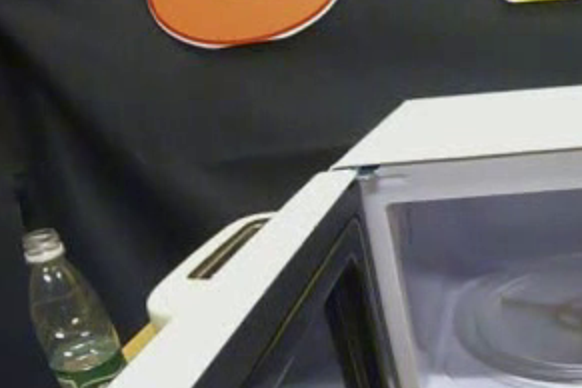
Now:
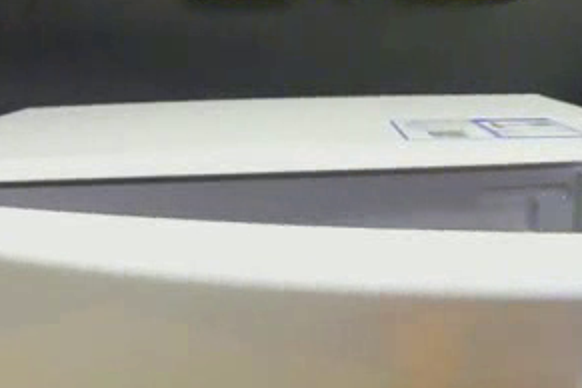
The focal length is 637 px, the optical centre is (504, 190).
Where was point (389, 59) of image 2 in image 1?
out of view
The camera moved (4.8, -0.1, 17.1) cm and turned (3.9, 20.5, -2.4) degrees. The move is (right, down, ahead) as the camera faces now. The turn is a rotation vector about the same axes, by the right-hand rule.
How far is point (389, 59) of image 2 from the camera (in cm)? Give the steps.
In image 1: out of view, so can't triangulate
Estimated depth ≈ 59.9 cm
